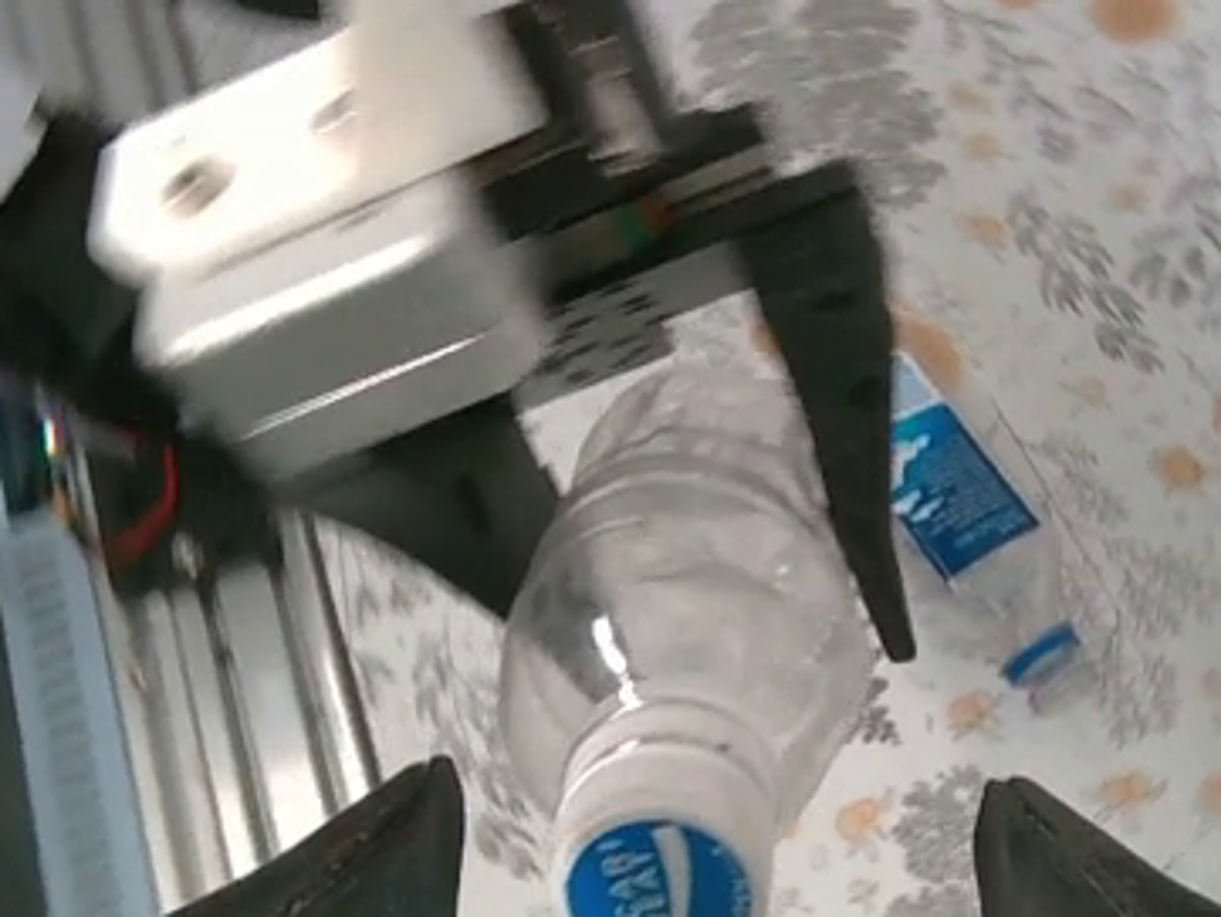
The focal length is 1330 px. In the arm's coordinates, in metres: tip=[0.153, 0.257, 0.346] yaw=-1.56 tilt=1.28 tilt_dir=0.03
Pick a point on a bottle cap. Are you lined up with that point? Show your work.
Bottle cap: pixel (671, 813)
Where the gripper would land, going straight down: (733, 855)
Gap right in the picture ≈ -0.008 m
Gap up in the picture ≈ 0.004 m
Picture right, in the arm's axes = (cos(yaw), sin(yaw)) = (cos(-1.56), sin(-1.56)) = (0.011, -1.000)
Picture up, in the arm's axes = (-sin(yaw), cos(yaw)) = (1.000, 0.011)
Move = gap right × picture right + gap up × picture up = -0.008 × (0.011, -1.000) + 0.004 × (1.000, 0.011) = (0.004, 0.008) m
Goal = tip + move = (0.153, 0.257) + (0.004, 0.008) = (0.157, 0.265) m
Distance to move = √(0.004² + 0.008²) = 0.009 m
Lined up (within 0.02 m)? 0.009 < 0.02, so yes
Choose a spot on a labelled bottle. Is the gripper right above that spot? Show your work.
Labelled bottle: pixel (684, 651)
Where the gripper would land, going straight down: (733, 855)
Gap right in the picture ≈ -0.009 m
Gap up in the picture ≈ 0.035 m
Picture right, in the arm's axes = (cos(yaw), sin(yaw)) = (cos(-1.56), sin(-1.56)) = (0.011, -1.000)
Picture up, in the arm's axes = (-sin(yaw), cos(yaw)) = (1.000, 0.011)
Move = gap right × picture right + gap up × picture up = -0.009 × (0.011, -1.000) + 0.035 × (1.000, 0.011) = (0.035, 0.009) m
Goal = tip + move = (0.153, 0.257) + (0.035, 0.009) = (0.188, 0.266) m
Distance to move = √(0.035² + 0.009²) = 0.036 m
Lined up (within 0.02 m)? 0.036 ≥ 0.02, so no
